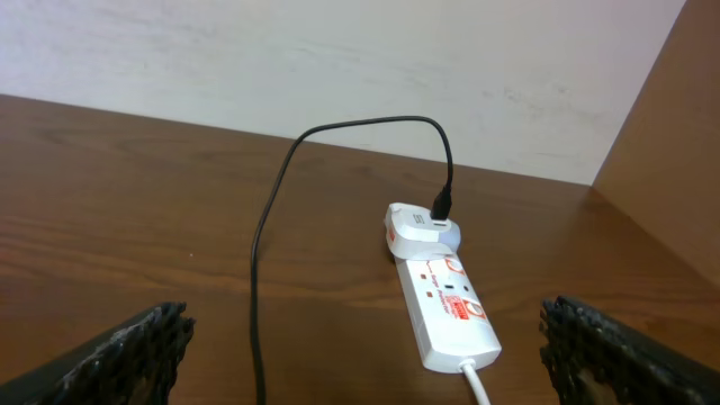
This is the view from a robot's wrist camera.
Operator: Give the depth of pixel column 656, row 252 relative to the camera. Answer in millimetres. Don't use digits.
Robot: five hundred fourteen millimetres
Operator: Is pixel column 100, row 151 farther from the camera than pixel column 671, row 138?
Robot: no
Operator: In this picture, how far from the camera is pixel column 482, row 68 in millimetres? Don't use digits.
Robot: five hundred eighty millimetres
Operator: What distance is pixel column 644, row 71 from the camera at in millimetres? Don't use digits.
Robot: six hundred two millimetres
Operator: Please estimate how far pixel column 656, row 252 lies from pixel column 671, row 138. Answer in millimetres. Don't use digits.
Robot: one hundred ninety-three millimetres
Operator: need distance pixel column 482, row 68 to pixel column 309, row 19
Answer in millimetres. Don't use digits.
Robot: two hundred seventy-eight millimetres
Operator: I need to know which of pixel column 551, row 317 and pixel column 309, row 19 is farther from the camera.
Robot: pixel column 309, row 19
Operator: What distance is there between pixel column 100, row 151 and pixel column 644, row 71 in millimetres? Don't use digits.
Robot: eight hundred thirty-one millimetres
